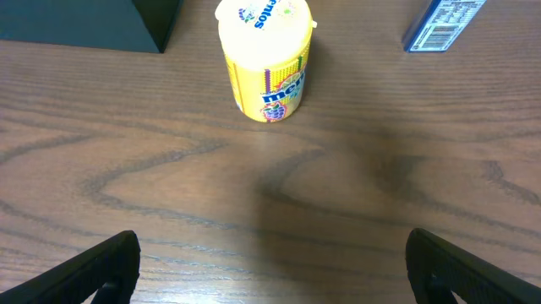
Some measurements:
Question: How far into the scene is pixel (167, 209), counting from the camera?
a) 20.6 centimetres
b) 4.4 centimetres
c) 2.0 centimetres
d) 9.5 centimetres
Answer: a) 20.6 centimetres

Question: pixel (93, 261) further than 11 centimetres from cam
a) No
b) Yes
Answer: a) No

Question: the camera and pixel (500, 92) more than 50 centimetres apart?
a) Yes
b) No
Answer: b) No

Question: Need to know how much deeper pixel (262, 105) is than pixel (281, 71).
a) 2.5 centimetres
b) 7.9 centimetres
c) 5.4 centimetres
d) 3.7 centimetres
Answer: d) 3.7 centimetres

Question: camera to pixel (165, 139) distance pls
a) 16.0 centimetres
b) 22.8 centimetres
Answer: b) 22.8 centimetres

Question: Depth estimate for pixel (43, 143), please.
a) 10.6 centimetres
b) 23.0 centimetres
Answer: b) 23.0 centimetres

